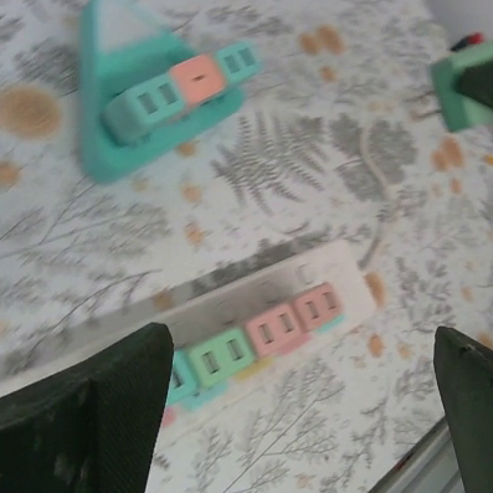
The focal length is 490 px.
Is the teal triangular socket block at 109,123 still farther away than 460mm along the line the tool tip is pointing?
Nope
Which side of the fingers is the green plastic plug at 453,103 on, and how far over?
Right: 9.0cm
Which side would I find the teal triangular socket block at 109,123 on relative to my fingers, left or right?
Left
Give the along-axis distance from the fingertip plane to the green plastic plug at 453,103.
18.2cm
